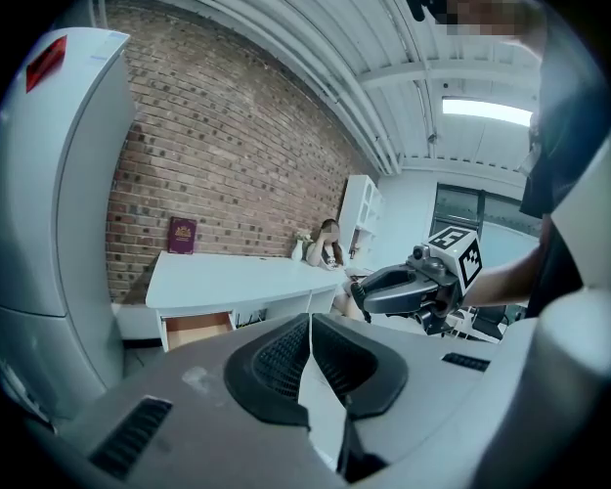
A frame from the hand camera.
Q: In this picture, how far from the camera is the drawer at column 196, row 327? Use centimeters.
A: 52.9 cm.
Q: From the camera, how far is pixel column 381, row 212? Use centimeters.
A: 232.3 cm.
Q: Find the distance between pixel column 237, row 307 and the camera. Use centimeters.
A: 56.2 cm.
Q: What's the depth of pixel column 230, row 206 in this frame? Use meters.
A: 0.965 m.
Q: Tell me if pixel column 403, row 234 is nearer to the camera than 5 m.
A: Yes.
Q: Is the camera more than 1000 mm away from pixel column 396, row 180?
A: Yes.
